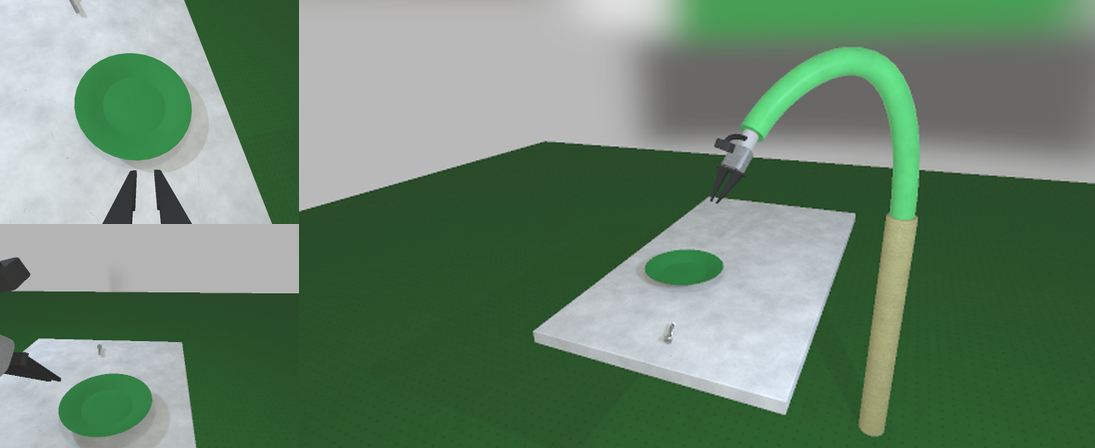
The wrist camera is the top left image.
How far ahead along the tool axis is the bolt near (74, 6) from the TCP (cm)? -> 31.3 centimeters.
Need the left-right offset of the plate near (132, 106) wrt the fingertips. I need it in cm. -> 1.9 centimeters left.
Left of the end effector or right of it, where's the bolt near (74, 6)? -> Left.
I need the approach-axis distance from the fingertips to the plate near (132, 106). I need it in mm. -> 188 millimeters.
